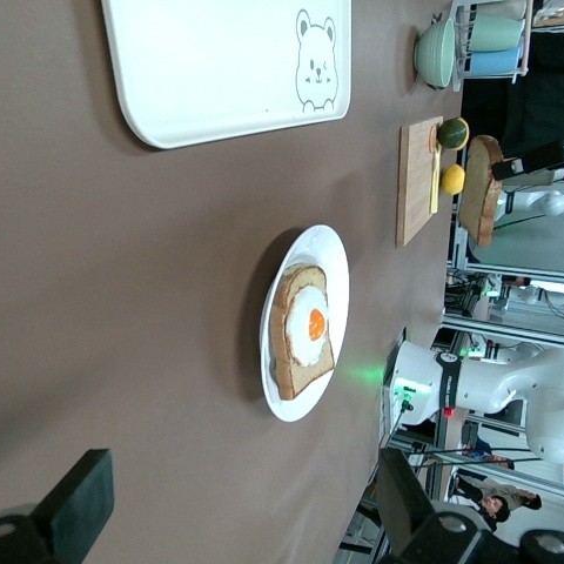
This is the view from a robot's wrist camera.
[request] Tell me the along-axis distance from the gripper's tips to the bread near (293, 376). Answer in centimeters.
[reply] Around 31.6 cm.
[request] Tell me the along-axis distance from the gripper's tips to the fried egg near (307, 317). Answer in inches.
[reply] Around 13.3 in.
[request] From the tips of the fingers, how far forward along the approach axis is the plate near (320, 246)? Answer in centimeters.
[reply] Around 36.6 cm.
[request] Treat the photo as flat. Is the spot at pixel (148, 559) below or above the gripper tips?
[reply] Below.
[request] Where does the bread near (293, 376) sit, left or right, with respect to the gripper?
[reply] Right.
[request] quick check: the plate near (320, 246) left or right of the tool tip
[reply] Right.
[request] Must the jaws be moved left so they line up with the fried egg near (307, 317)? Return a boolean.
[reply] False
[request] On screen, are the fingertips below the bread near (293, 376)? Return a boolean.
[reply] True.
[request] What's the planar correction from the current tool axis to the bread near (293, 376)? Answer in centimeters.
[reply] Right by 2.9 cm, then down by 6.1 cm.
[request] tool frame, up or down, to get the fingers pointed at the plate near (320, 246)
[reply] Up.
